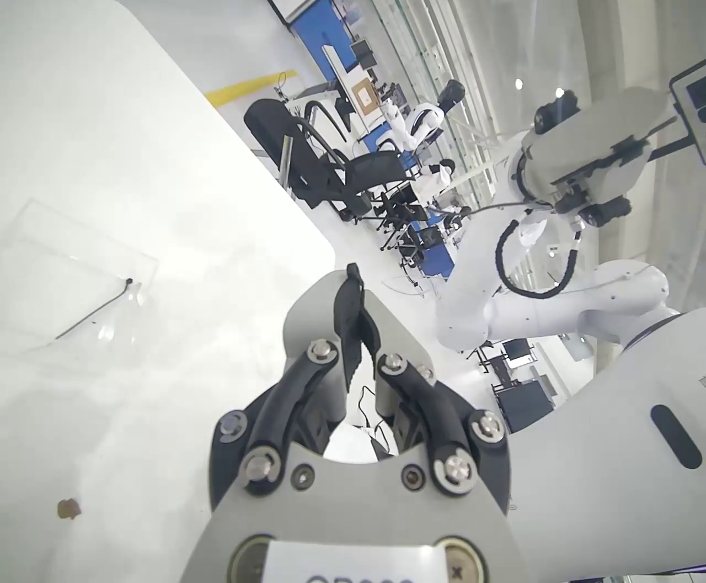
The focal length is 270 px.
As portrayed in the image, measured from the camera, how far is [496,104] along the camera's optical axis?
15.230ft

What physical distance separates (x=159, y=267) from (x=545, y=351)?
6509mm

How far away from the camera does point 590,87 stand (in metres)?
3.458

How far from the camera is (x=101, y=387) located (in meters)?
0.184

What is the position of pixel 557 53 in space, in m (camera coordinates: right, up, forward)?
(2.875, 3.462, 3.464)

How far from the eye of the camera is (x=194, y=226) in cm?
32.6

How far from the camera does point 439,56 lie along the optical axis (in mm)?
4554

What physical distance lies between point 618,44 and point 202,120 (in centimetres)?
484.2

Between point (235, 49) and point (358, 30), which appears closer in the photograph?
point (235, 49)

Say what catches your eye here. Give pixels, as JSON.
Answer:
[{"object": "small brown scrap", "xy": [68, 509]}, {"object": "clear plastic sleeve", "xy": [70, 259]}]

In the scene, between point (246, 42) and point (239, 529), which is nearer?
point (239, 529)

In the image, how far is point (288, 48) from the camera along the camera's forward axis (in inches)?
157.21

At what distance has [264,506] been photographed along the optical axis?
0.052 metres

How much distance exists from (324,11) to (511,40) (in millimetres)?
2988

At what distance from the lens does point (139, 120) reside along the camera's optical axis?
1.024 feet

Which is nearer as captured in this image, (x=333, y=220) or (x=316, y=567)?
(x=316, y=567)

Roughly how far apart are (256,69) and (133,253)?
3371 millimetres

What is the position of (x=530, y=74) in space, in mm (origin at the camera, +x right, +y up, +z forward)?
(2731, 3483, 3942)
